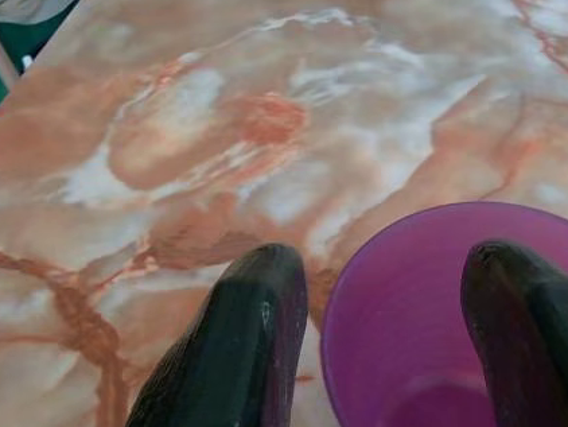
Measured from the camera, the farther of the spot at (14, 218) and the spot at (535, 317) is the spot at (14, 218).
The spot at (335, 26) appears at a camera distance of 351 millimetres.
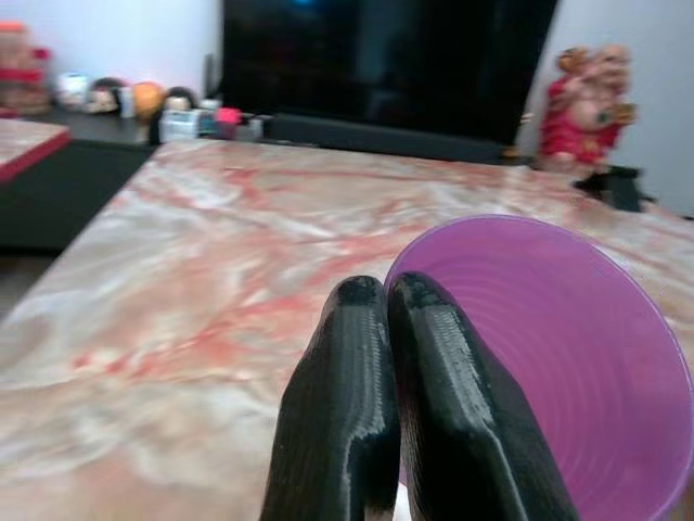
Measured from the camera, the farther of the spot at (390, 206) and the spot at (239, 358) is the spot at (390, 206).
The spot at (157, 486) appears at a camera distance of 214 millimetres.
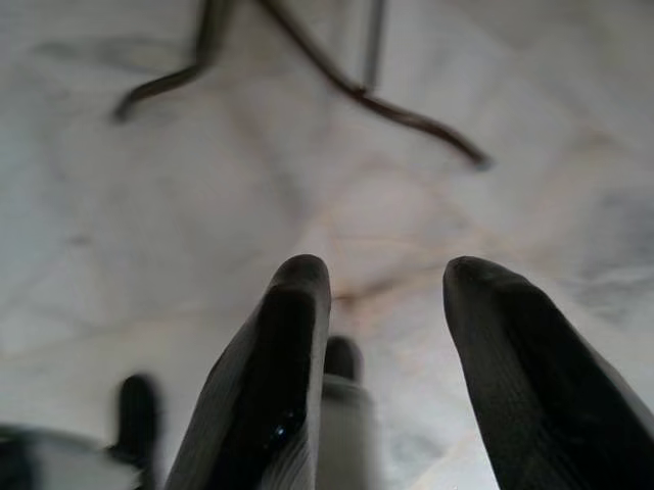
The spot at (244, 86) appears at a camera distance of 795 millimetres.
